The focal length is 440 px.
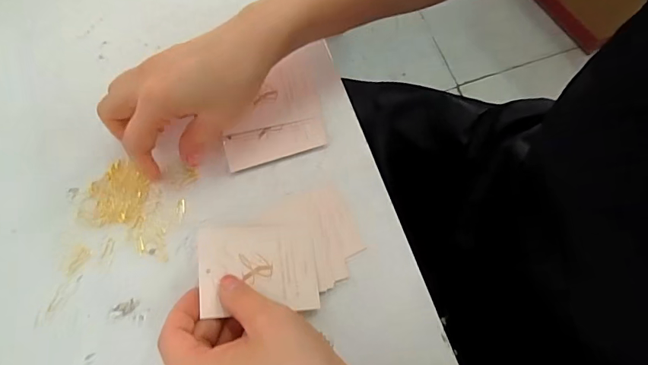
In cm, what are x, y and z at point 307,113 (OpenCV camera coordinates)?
(-1.3, -5.6, 35.3)

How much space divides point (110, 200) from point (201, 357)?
164 mm

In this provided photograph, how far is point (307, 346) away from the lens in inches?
9.17

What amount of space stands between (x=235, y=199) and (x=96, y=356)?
142mm

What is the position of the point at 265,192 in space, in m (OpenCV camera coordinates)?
(-0.045, 0.007, 0.332)

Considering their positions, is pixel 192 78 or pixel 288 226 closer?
pixel 192 78

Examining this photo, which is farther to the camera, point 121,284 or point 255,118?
point 255,118

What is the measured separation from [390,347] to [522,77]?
113.9 cm

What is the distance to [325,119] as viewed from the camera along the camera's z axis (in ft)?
1.153

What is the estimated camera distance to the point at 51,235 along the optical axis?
0.325m

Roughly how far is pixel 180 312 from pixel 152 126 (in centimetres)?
12.1

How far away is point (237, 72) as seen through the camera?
28.0 centimetres

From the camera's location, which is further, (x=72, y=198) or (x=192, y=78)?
(x=72, y=198)

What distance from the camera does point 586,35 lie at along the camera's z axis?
1.153 meters

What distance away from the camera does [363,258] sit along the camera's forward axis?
31.8cm

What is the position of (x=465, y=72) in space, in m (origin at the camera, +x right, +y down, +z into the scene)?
(0.390, -0.302, 1.199)

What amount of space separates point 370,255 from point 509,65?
1086mm

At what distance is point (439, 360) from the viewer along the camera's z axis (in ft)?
0.973

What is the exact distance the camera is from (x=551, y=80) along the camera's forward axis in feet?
4.045

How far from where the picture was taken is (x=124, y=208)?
1.084 feet

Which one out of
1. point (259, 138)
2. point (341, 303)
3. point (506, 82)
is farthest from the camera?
point (506, 82)

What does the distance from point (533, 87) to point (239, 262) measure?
3.901ft

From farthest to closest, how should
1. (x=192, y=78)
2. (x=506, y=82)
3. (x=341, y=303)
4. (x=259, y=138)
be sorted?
(x=506, y=82) > (x=259, y=138) > (x=341, y=303) > (x=192, y=78)
